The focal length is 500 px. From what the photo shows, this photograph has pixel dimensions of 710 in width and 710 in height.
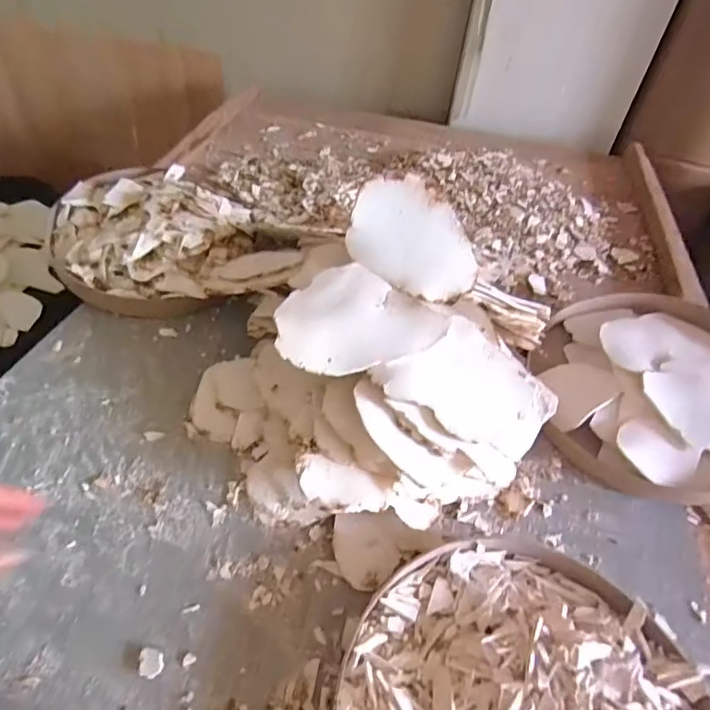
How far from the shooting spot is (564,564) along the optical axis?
0.498 m

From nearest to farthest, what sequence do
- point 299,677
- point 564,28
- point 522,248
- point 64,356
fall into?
point 299,677, point 64,356, point 522,248, point 564,28

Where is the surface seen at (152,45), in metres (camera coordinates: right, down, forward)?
(-0.544, -0.830, 1.348)

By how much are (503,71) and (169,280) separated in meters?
0.911

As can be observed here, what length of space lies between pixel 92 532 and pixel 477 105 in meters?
1.182

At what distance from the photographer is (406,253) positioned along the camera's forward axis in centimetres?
57.3

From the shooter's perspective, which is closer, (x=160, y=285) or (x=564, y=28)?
(x=160, y=285)

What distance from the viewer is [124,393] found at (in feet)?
2.027

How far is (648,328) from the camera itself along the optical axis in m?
0.664

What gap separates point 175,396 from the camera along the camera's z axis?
0.623m

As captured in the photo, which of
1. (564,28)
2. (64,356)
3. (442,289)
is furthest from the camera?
(564,28)

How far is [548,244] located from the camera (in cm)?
87.7

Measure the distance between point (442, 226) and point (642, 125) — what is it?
928 mm

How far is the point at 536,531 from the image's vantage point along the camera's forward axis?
543 millimetres

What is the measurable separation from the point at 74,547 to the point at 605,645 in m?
0.488

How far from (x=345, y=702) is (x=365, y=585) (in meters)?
0.100

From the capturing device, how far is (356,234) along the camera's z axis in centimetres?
57.9

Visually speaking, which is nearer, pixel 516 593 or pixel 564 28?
pixel 516 593

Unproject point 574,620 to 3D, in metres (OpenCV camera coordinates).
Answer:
(0.197, 0.239, 0.452)

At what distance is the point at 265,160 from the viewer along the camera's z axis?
1.041 m

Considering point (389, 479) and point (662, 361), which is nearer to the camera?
point (389, 479)

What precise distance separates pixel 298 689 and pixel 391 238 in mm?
449

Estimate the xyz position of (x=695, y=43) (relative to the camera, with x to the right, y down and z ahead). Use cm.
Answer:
(71.9, -65.6, 106.0)
